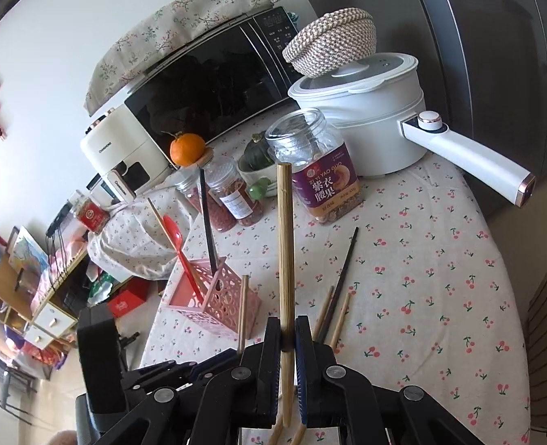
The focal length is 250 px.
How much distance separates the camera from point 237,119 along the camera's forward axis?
60.0 centimetres

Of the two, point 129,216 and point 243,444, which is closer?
point 243,444

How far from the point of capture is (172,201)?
0.683 meters

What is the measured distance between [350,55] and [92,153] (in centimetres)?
71.9

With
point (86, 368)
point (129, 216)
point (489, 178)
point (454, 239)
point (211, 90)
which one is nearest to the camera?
point (86, 368)

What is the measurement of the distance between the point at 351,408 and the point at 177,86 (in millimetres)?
649

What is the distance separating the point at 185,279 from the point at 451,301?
1.100ft

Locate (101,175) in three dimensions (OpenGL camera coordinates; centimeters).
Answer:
(-55.1, 17.3, -65.9)

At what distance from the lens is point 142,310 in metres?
1.012

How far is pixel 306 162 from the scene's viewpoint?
0.327 m

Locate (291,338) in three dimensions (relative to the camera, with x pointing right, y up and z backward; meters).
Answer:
(0.008, -0.052, -0.104)

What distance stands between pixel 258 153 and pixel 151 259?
552 millimetres

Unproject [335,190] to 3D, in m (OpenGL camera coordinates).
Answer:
(0.089, 0.049, -0.359)

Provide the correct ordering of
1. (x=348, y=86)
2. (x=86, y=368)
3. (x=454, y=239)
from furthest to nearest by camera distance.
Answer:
(x=348, y=86) > (x=454, y=239) > (x=86, y=368)

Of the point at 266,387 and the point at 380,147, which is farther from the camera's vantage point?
the point at 380,147

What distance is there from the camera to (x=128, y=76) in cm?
43.2

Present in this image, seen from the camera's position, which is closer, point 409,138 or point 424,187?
point 409,138

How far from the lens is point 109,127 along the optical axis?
1.870 ft

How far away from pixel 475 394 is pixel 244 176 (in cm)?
48.8

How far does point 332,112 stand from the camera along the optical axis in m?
0.337

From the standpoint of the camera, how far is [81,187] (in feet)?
2.923

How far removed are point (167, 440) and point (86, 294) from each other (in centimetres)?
123.9

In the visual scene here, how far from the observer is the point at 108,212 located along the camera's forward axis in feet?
2.521
